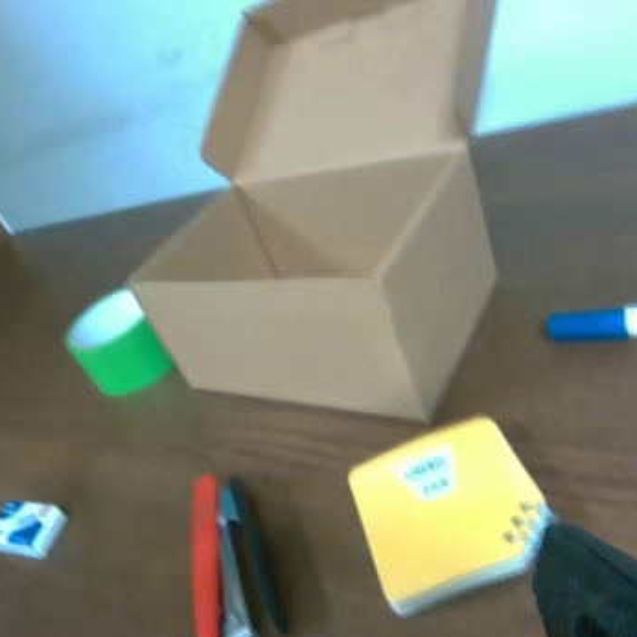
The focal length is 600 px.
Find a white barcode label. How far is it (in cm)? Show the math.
Pixel: (429, 470)
Edges: (407, 483), (453, 468)
Size in pixels = sqrt((453 - 407)^2 + (483 - 468)^2) = 48 px
Physical size ≈ 2.3 cm
Distance from the camera = focal length * physical size / size in pixels = 600 * 2.3 / 48 = 28.8 cm
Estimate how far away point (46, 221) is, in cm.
103.7
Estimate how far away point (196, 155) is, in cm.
78.3
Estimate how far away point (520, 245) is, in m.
0.426
